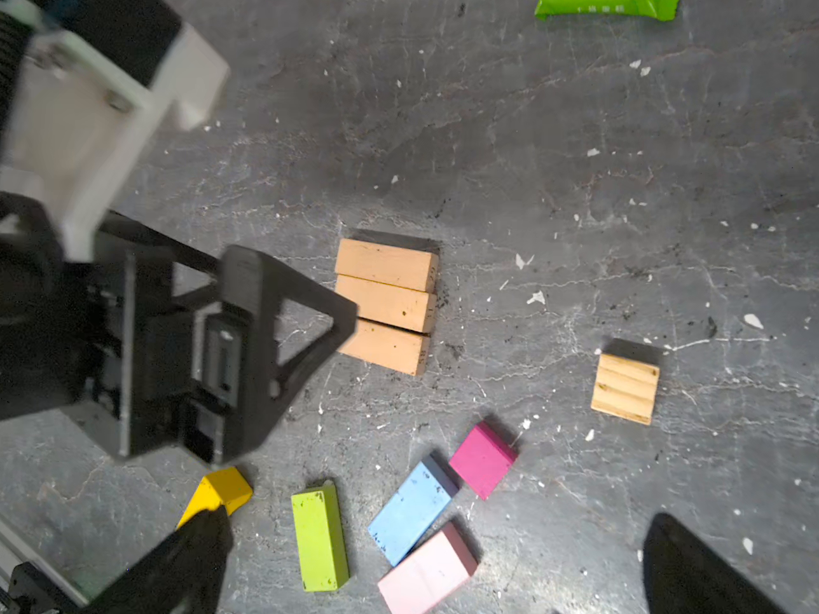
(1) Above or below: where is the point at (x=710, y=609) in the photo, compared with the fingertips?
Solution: In the photo, the point at (x=710, y=609) is below the fingertips.
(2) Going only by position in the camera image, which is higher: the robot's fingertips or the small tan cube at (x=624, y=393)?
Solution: The small tan cube at (x=624, y=393) is higher in the camera image.
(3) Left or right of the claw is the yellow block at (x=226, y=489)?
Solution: Left, that's it.
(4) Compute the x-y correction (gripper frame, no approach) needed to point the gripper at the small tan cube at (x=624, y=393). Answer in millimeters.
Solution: Shift 103 millimeters right and 63 millimeters down.
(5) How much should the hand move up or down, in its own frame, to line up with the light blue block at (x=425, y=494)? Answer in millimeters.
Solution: Go 141 millimeters down.
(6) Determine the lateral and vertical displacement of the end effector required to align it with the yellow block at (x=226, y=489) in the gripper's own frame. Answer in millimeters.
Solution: You'd move 158 millimeters left and 188 millimeters down.
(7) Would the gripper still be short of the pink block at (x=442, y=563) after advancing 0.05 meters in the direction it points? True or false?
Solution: True.
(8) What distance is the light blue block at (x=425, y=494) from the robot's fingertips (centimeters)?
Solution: 18.6 centimeters in a straight line.
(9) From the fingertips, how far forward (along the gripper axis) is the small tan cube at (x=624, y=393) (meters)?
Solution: The small tan cube at (x=624, y=393): 0.117 meters.
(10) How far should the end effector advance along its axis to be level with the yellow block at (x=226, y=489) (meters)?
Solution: 0.166 meters from the fingertips.
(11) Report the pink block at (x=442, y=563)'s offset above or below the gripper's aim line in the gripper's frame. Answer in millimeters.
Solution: Move the gripper 168 millimeters down.
